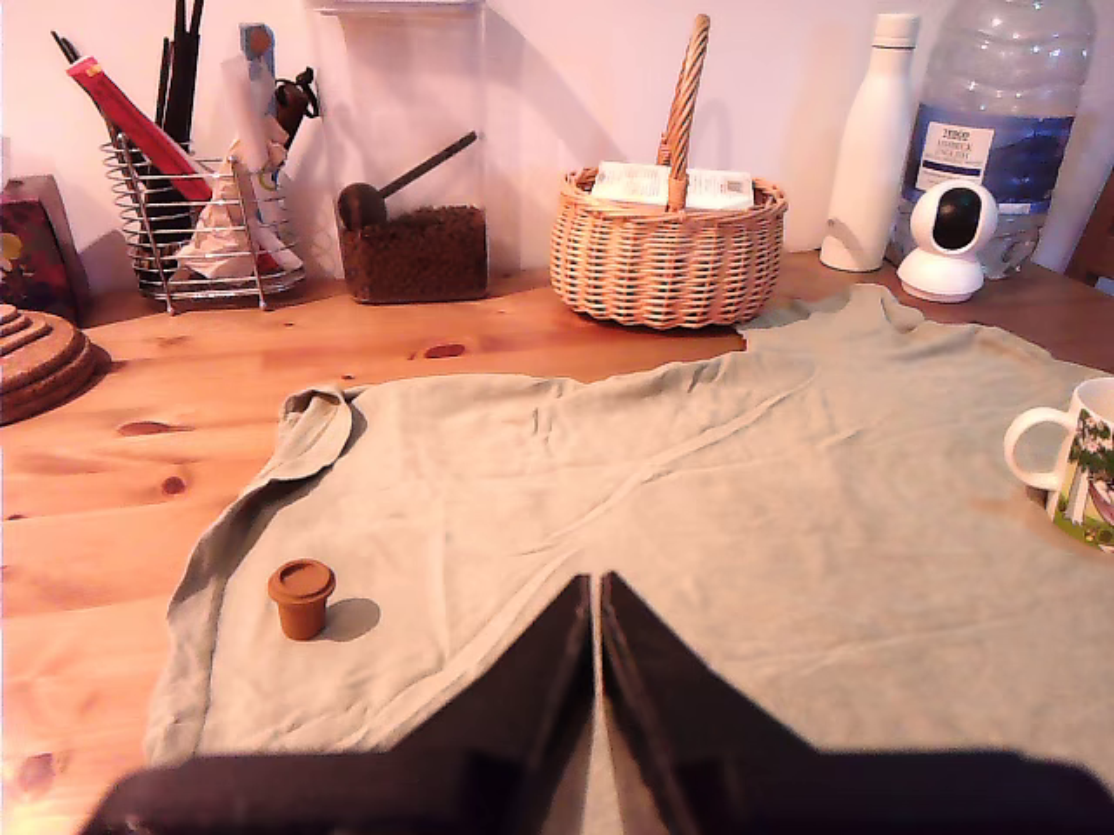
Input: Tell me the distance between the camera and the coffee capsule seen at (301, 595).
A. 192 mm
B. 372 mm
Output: B
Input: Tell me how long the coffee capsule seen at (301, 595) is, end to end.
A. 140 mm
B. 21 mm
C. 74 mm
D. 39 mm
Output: D
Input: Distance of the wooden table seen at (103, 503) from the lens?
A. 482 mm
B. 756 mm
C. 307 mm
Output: A
